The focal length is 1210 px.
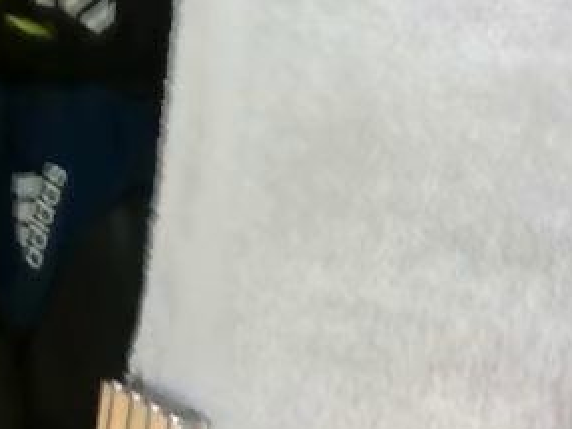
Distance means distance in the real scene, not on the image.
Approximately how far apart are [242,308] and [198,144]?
0.089 meters

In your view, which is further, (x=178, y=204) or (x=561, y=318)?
(x=178, y=204)

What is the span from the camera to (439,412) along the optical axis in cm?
42.4

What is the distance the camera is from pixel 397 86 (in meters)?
0.459

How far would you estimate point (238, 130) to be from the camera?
552mm

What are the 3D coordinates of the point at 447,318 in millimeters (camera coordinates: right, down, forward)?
(56, 36, 426)

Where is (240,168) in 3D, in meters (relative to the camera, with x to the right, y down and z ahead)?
(-0.021, -0.021, 0.548)

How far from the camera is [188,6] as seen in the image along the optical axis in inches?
23.39

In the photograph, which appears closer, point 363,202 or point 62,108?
point 363,202

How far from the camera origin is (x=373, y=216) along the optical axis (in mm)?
466

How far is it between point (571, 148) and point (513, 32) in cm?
4.9

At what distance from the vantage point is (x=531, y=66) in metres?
0.403

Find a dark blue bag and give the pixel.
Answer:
(24, 236)

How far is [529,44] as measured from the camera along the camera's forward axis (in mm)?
405

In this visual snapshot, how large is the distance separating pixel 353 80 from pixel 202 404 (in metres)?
0.174

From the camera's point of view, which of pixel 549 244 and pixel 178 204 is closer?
pixel 549 244

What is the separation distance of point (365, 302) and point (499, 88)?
0.100 meters

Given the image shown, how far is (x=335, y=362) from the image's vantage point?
477 mm
